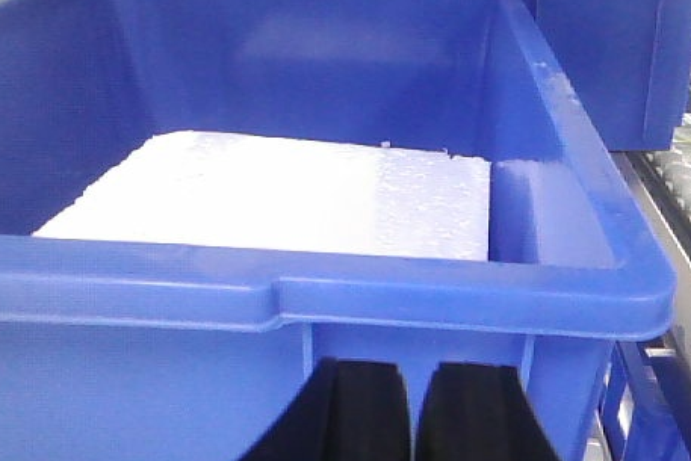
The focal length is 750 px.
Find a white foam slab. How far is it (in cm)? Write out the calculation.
Pixel: (277, 191)
Edge pixels: (94, 182), (488, 205)
Size in the image = √((488 − 94)² + (205 − 182)²) = 395 px
Actual size ≈ 24.4 cm
Distance from the camera = focal length × actual size ÷ size in the image = 750 × 24.4 ÷ 395 = 46.3 cm
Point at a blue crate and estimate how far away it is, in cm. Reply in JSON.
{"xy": [230, 419], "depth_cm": 24.6}
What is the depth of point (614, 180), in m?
0.275
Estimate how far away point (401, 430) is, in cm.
9.9
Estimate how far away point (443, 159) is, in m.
0.520
